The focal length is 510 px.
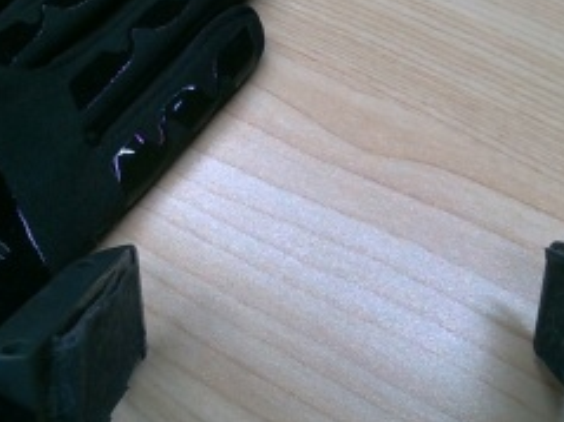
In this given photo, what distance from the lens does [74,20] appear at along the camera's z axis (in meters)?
0.132

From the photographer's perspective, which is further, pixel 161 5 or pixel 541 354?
pixel 161 5

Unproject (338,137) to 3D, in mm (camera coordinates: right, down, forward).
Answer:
(14, -18, 130)

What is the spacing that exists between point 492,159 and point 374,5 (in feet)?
0.206

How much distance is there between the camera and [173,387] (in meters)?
0.098

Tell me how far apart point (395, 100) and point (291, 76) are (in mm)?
29

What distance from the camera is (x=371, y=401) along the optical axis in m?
0.096

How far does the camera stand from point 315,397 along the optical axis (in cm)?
9.6

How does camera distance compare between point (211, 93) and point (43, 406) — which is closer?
point (43, 406)

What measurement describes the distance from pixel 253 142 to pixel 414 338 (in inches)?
2.40

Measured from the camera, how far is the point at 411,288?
0.108 metres

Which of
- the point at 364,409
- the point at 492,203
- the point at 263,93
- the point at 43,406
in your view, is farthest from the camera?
the point at 263,93

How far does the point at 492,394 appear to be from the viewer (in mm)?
96

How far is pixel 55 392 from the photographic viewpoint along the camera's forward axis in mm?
59

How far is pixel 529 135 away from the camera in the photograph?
129mm

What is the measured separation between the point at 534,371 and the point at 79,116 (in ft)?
0.360

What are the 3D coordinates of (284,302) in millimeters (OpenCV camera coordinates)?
(1, 19, 106)

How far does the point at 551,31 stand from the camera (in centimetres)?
14.9

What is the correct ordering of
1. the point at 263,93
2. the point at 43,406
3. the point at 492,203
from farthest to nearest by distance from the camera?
the point at 263,93
the point at 492,203
the point at 43,406

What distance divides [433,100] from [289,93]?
0.038m

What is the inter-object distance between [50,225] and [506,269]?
0.096 meters

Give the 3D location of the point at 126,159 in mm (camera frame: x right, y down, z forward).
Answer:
(-35, -11, 116)

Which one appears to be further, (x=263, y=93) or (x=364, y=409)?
(x=263, y=93)
